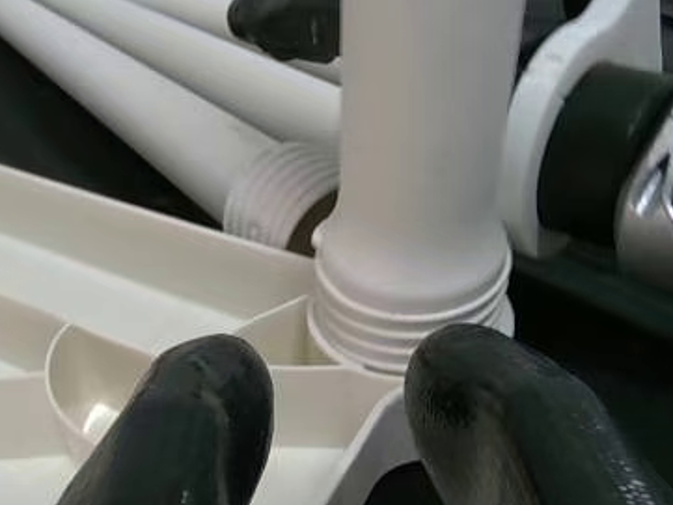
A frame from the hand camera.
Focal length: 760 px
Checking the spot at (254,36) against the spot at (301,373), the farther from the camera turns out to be the spot at (254,36).
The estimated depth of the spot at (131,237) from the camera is 24 centimeters.
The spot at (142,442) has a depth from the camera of 7 centimeters.
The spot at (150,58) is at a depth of 35 centimeters.
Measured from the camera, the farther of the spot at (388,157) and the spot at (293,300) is the spot at (293,300).
